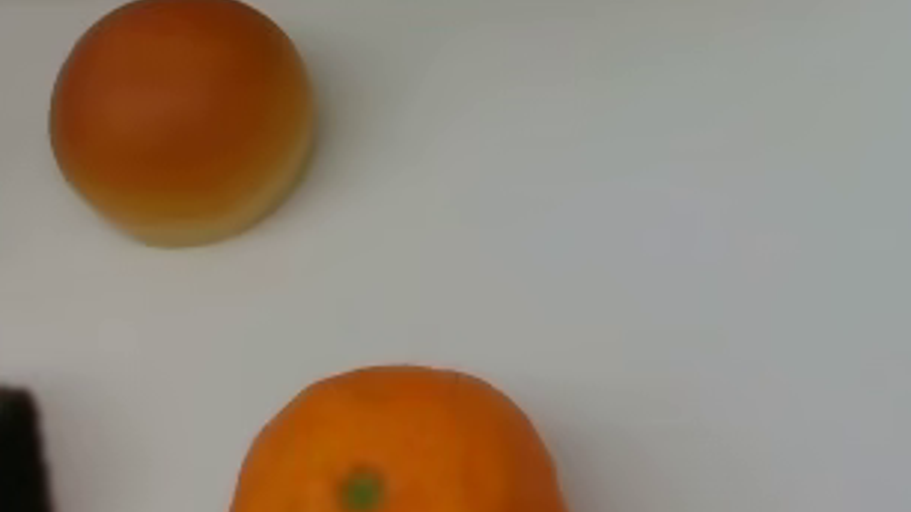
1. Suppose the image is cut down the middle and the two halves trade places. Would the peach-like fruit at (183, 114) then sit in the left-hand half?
No.
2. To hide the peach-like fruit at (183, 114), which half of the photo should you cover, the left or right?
Left.
